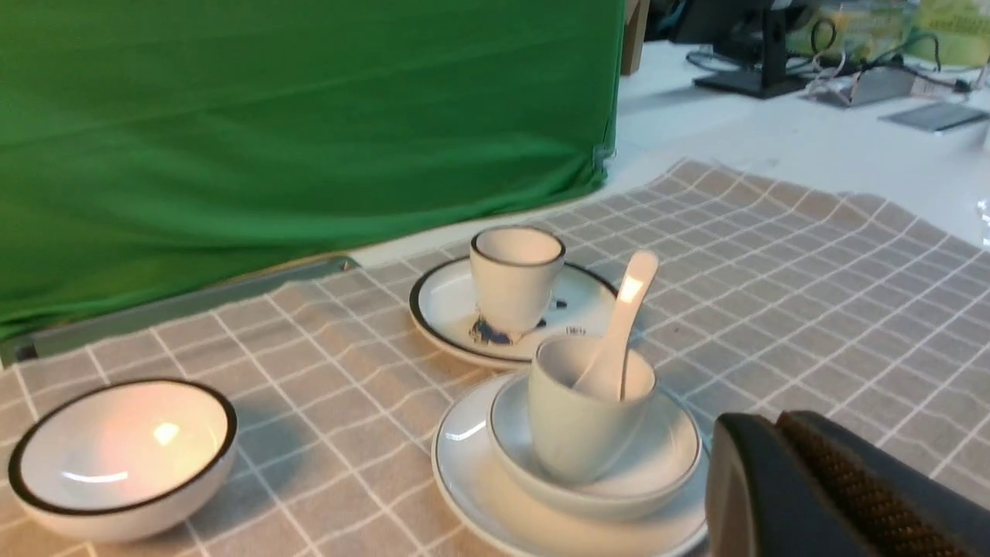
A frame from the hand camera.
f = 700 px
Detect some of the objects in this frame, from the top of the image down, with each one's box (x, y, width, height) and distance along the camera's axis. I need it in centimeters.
green cloth: [0, 0, 623, 339]; 57.5 cm
black monitor stand: [694, 10, 114, 90]; 147.9 cm
checkered tablecloth: [0, 161, 990, 396]; 68.4 cm
white cup: [470, 226, 95, 107]; 53.5 cm
white spoon: [573, 251, 86, 150]; 41.5 cm
white plate: [409, 258, 207, 111]; 61.7 cm
white cup: [528, 336, 129, 149]; 40.8 cm
white plate: [432, 374, 276, 183]; 43.2 cm
white bowl: [487, 374, 216, 147]; 45.7 cm
white bowl: [9, 379, 228, 163]; 41.5 cm

